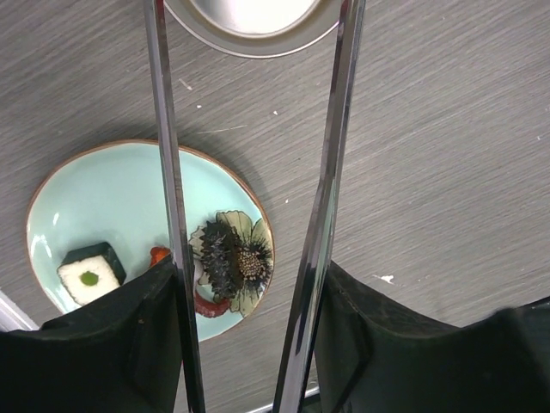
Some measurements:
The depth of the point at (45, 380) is 47mm.
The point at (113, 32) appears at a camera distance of 240mm.
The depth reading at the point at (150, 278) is 104mm.
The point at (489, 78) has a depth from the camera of 279mm.
